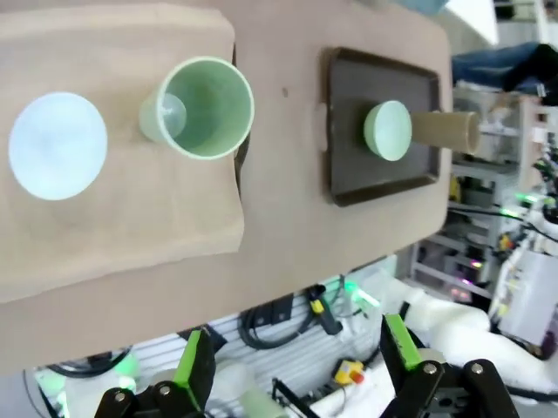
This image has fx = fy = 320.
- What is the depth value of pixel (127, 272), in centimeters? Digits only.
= 41.3
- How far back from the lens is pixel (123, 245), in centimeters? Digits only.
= 38.4
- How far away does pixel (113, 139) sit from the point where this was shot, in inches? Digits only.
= 13.6
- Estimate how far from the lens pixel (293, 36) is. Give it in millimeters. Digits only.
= 497
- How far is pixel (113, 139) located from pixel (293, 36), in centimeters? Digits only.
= 35.5
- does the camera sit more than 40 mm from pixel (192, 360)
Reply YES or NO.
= YES.
